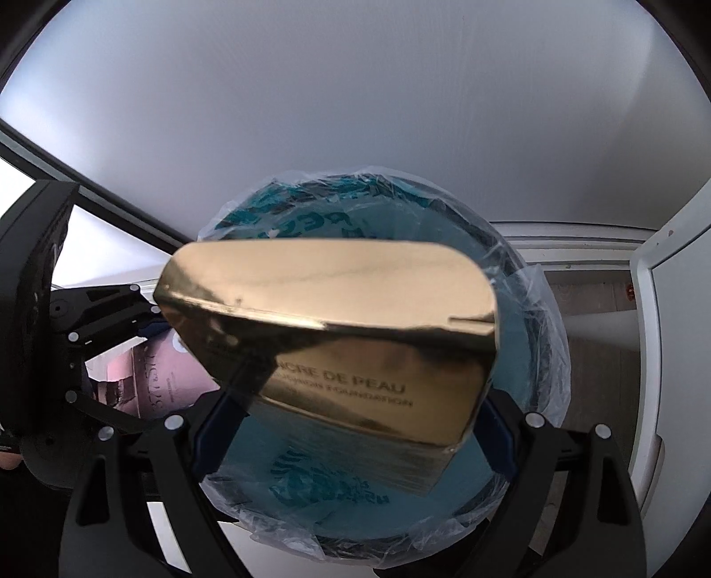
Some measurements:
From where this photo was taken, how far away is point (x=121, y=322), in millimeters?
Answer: 133 millimeters.
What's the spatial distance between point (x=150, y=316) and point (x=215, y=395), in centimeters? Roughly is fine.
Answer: I'd say 13 centimeters.
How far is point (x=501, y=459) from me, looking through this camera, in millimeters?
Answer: Maybe 66 millimeters.
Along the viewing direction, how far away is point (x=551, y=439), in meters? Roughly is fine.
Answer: That's 0.06 meters.
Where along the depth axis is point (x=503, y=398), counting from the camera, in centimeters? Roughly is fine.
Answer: Approximately 8 centimeters.
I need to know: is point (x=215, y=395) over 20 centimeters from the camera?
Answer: Nope
